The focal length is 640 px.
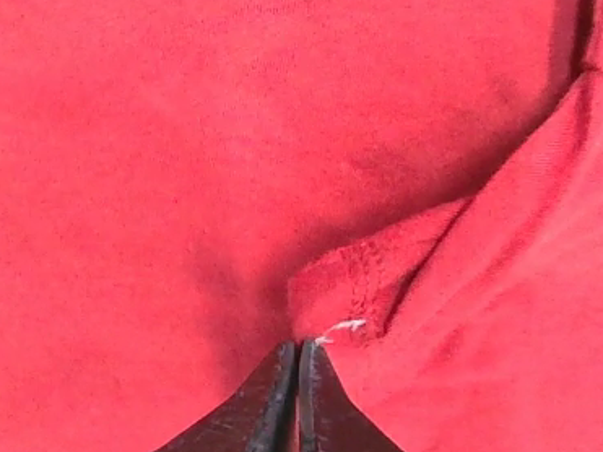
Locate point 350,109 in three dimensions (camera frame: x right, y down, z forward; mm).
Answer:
(13, -30, 170)

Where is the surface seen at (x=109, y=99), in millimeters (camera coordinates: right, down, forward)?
(-45, -30, 155)

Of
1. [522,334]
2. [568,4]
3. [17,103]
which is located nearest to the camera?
[17,103]

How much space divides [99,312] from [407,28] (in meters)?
0.111

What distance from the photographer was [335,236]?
18.3 centimetres

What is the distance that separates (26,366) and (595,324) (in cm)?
17.9

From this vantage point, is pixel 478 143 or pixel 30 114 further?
pixel 478 143

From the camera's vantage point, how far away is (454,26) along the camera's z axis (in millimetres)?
168

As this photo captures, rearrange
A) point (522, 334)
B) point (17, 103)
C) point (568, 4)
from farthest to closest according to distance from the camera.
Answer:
1. point (522, 334)
2. point (568, 4)
3. point (17, 103)

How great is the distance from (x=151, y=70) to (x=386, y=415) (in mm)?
128

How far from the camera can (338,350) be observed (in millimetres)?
178

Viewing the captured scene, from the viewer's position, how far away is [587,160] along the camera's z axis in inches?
6.91

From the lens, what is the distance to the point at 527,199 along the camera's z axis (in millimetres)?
175

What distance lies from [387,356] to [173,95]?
95 mm

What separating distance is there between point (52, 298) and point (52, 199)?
2.8 centimetres

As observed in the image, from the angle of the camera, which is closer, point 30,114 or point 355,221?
point 30,114

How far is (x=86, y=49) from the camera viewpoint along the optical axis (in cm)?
15.0

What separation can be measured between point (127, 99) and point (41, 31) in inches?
0.90

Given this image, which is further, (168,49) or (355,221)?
(355,221)

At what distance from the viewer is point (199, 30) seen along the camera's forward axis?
0.505ft

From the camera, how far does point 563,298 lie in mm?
203

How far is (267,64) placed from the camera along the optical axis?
0.527 feet

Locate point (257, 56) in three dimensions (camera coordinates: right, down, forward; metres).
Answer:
(-0.011, -0.041, 0.159)
